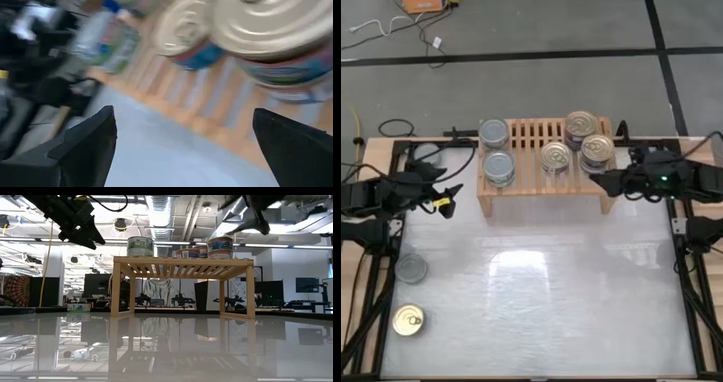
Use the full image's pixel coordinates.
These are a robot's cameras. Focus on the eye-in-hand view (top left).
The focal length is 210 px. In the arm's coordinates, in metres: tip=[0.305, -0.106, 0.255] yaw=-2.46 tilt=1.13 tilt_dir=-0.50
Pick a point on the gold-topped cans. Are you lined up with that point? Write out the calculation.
Gold-topped cans: at (284, 5)
Spot straight below the gripper: (251, 153)
Gap right in the picture ≈ 0.060 m
Gap up in the picture ≈ 0.048 m
Picture right, in the arm's axes = (cos(yaw), sin(yaw)) = (cos(-2.46), sin(-2.46)) = (-0.777, -0.630)
Picture up, in the arm's axes = (-sin(yaw), cos(yaw)) = (0.630, -0.777)
Move = gap right * picture right + gap up * picture up = 0.060 * (-0.777, -0.630) + 0.048 * (0.630, -0.777) = (-0.016, -0.075) m
Goal = tip + move = (0.305, -0.106) + (-0.016, -0.075) = (0.289, -0.181) m
Distance to move = sqrt((-0.016)^2 + (-0.075)^2) = 0.077 m
Lined up (within 0.02 m)? 0.077 >= 0.02, so no
